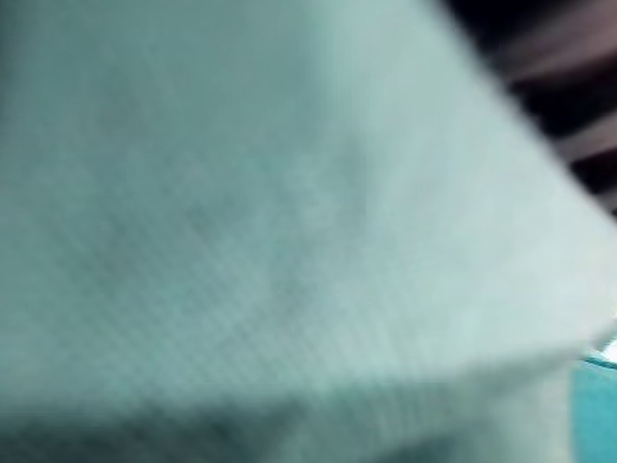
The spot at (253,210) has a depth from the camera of 4.3 cm.
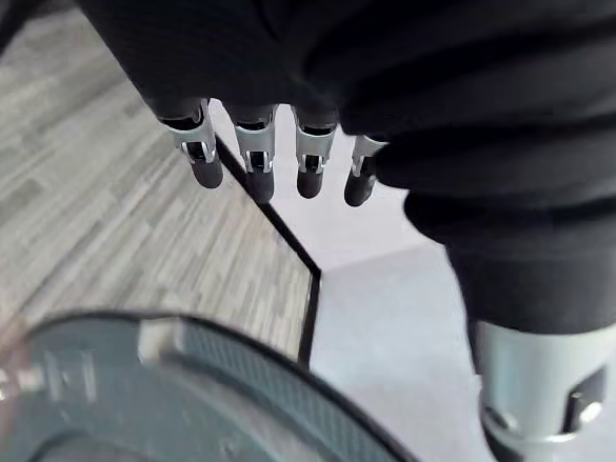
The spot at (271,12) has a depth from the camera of 6.3 cm.
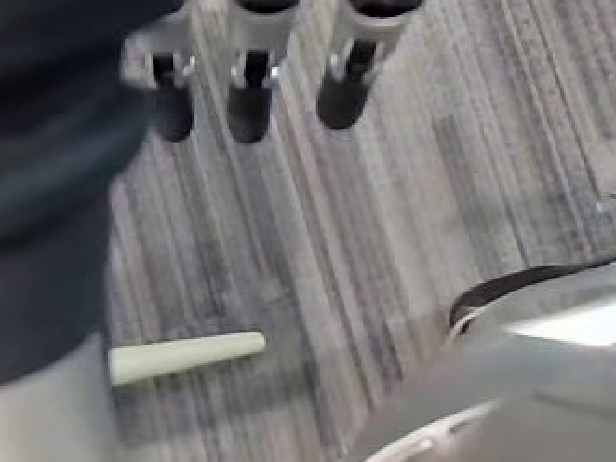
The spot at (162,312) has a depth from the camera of 65.7 cm.
